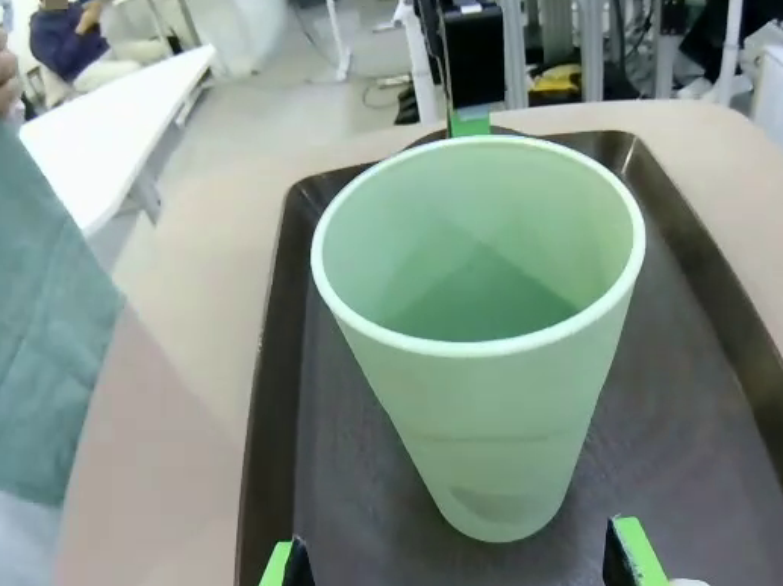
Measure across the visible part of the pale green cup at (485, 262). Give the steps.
True span ~ 10.8 cm
Endpoints: (423, 147), (583, 441)
Apparent span = sqrt((583 - 423)**2 + (441 - 147)**2) = 335 px
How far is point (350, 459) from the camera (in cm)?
28.5
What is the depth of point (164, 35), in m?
2.75
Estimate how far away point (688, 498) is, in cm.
24.2
